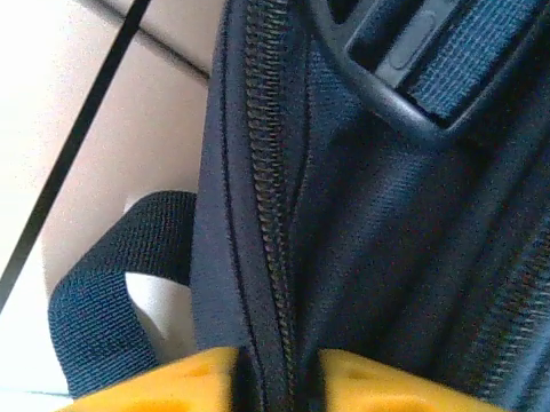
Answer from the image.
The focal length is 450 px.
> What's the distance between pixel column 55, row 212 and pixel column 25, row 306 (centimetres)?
2.5
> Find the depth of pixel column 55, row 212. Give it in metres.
0.115
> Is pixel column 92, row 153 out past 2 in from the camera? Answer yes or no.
Yes
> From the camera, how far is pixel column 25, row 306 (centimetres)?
11.5
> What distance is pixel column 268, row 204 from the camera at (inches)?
3.3
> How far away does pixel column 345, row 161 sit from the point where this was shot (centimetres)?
10.5
